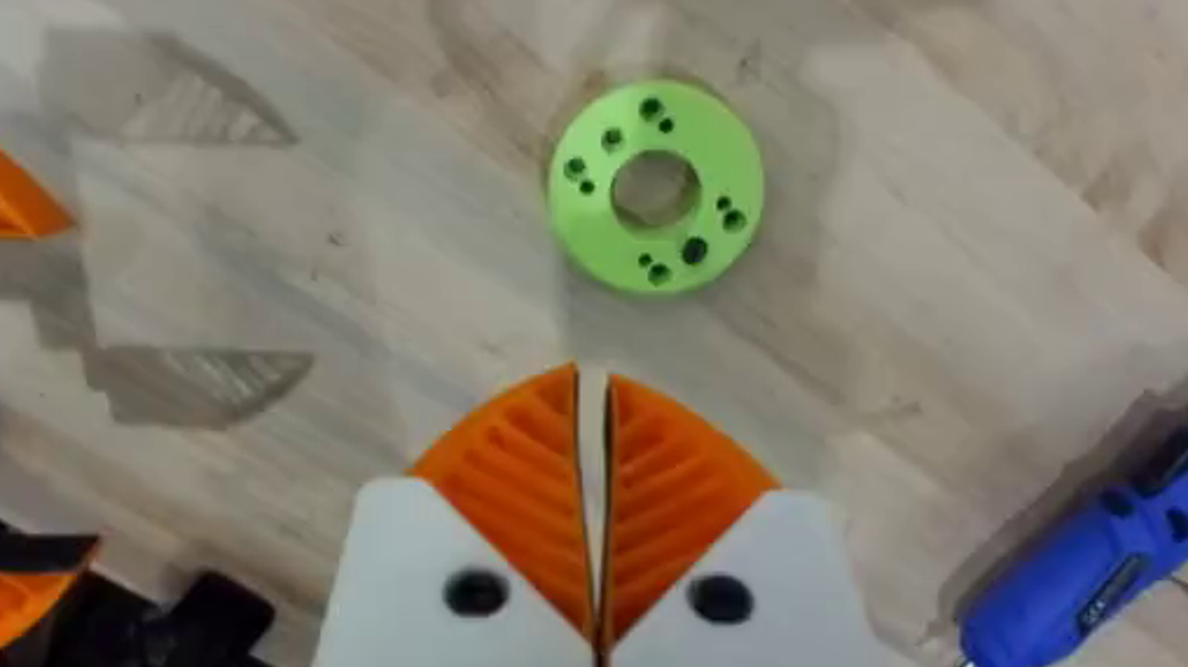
The range from the camera to the green disc is 336 mm.
Measured across, the green disc comes to 85 mm.
